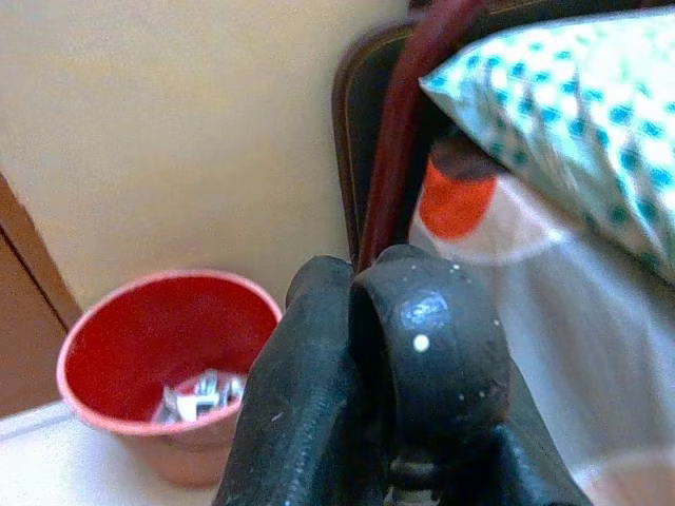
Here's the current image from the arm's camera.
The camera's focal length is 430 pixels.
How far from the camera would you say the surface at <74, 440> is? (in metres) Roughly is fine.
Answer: 0.71 meters.
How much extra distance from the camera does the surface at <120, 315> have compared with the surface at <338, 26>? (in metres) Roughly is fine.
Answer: 0.11 meters.
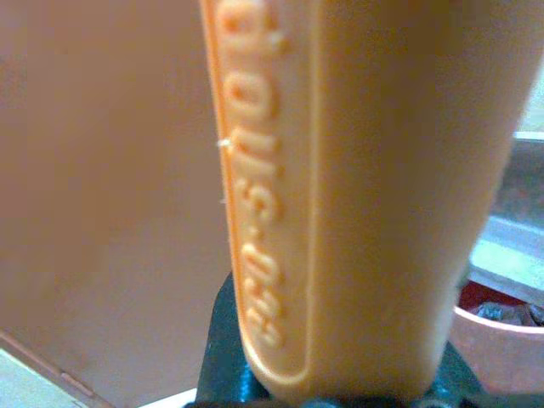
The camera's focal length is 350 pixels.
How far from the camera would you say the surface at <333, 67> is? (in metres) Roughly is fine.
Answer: 0.05 meters.
